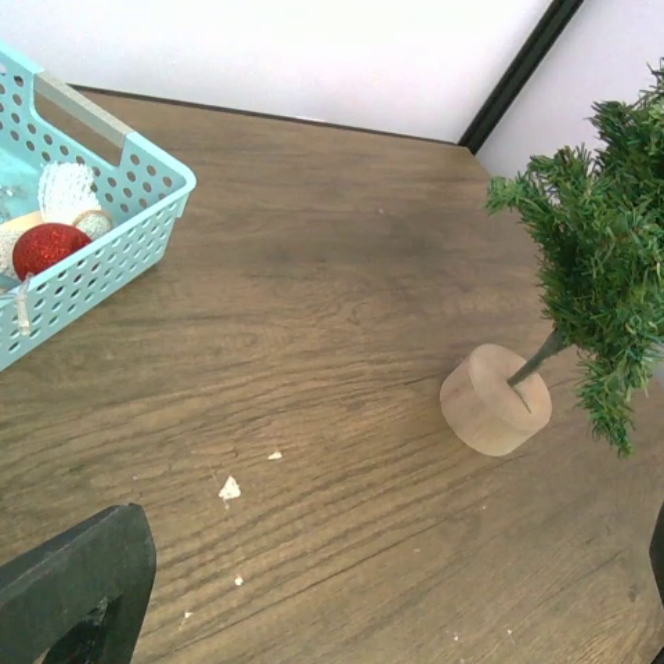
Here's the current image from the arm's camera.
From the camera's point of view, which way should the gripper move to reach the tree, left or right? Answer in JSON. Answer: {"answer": "right"}
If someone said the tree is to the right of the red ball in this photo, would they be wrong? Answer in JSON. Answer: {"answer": "no"}
